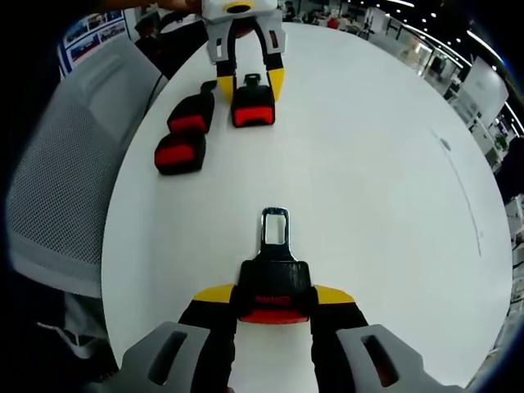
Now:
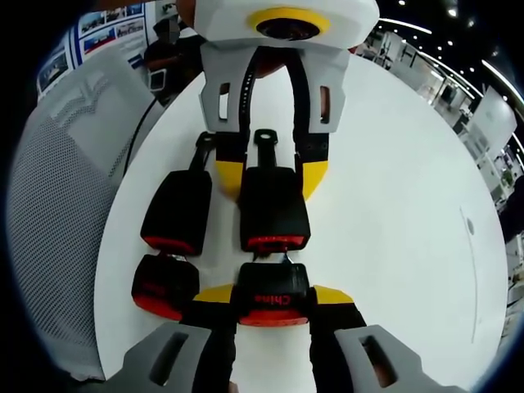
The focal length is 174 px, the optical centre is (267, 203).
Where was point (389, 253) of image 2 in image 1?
[351, 132]
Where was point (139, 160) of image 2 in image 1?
[155, 107]
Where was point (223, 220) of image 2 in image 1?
[222, 118]
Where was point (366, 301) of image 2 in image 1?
[337, 158]
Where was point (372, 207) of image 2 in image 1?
[331, 108]
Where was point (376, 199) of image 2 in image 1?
[335, 104]
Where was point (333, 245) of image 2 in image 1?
[301, 123]
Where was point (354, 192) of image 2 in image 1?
[315, 100]
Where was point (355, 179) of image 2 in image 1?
[317, 95]
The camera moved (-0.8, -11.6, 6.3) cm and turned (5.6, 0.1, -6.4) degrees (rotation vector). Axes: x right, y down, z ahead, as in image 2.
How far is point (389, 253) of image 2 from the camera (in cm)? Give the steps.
In image 1: (351, 132)
Lens distortion: too large to triangulate
Depth ≈ 14.7 cm
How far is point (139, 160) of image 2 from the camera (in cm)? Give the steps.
In image 1: (155, 107)
Lens distortion: too large to triangulate
Depth ≈ 19.0 cm
